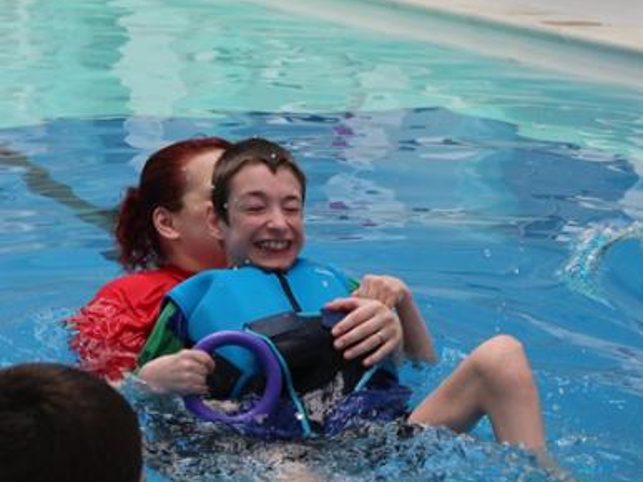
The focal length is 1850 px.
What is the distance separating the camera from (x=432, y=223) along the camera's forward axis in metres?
6.08

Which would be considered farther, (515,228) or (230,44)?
(230,44)

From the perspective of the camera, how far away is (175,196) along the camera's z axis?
12.6 ft

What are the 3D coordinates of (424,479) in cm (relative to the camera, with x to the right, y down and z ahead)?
(19, 44, 338)

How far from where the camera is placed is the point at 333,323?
347cm

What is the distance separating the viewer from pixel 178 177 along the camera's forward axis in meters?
3.82

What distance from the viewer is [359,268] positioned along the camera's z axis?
5.55 m

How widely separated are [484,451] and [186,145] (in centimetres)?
97

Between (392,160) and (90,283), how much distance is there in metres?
2.12

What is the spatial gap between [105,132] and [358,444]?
4.30 metres

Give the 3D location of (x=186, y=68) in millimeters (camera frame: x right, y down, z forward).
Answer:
(-672, -859, 9266)

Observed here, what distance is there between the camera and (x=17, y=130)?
753 cm

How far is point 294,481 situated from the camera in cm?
332

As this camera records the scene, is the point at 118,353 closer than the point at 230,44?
Yes

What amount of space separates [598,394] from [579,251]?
141 cm

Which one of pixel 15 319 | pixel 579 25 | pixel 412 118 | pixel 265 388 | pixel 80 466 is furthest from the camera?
pixel 579 25

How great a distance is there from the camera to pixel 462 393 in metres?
3.41

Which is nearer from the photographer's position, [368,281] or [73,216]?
[368,281]

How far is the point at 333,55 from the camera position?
984 centimetres

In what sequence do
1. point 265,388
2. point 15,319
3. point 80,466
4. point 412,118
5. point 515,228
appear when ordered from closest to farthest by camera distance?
point 80,466 → point 265,388 → point 15,319 → point 515,228 → point 412,118

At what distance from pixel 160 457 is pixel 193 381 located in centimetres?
27

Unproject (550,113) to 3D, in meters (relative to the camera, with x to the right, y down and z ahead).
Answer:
(1.02, -0.57, 8.23)

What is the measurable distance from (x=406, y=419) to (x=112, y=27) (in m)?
7.63
